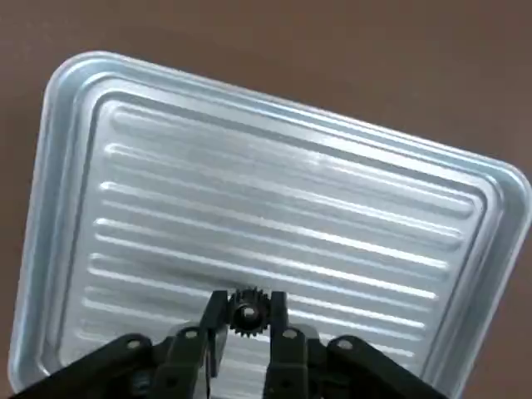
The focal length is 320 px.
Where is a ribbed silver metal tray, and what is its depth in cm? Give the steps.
Location: (184, 186)
Opposite edges: (28, 217), (506, 280)
Apparent size = √((506 - 28)² + (280 - 217)²) = 482 px
Actual size ≈ 26.1 cm
Distance from the camera = focal length × actual size / apparent size = 320 × 26.1 / 482 = 17.3 cm
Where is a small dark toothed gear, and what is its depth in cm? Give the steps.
Location: (250, 302)
Opposite edges: (248, 289), (250, 335)
Apparent size = √((250 - 248)² + (335 - 289)²) = 46 px
Actual size ≈ 2.1 cm
Distance from the camera = focal length × actual size / apparent size = 320 × 2.1 / 46 = 14.6 cm
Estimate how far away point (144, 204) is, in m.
0.17
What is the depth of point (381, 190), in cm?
17.8
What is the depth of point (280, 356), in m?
0.10
